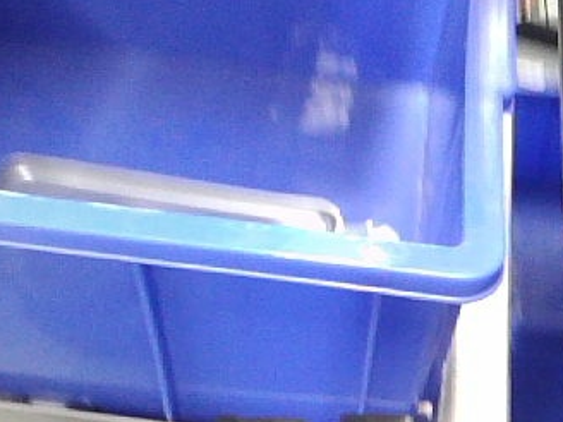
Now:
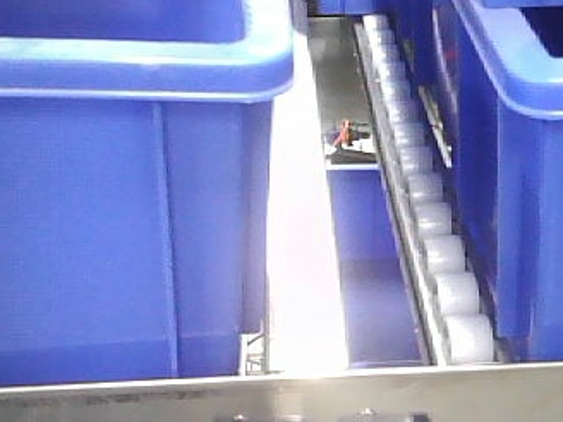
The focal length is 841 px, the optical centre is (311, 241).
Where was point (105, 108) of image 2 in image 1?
[334, 285]
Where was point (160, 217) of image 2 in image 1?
[365, 350]
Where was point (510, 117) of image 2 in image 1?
out of view
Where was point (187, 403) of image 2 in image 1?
out of view
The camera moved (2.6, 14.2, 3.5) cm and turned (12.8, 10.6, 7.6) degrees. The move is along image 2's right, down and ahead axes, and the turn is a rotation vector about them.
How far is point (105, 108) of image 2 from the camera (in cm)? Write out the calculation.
In image 1: (334, 285)
Lens distortion: small
With the camera's turn undone = (334, 285) rotated by (-12.8, -10.6, -7.6) degrees = (194, 488)
Parallax in y = 488 - 108 = 380 px
Pixels from centre = 488 - 241 = 247 px
Depth = (focal length · move down - pixels from centre · move ahead) / parallax = (841 · 14.2 - 247 · 3.5) / 380 = (11942.2 - 864.5) / 380 = 11077.7 / 380 = 29.2 cm
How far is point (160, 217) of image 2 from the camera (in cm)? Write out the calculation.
In image 1: (365, 350)
Lens distortion: small
With the camera's turn undone = (365, 350) rotated by (-12.8, -10.6, -7.6) degrees = (235, 553)
Parallax in y = 553 - 217 = 336 px
Pixels from centre = 553 - 241 = 312 px
Depth = (focal length · move down - pixels from centre · move ahead) / parallax = (841 · 14.2 - 312 · 3.5) / 336 = (11942.2 - 1092) / 336 = 10850.2 / 336 = 32.3 cm
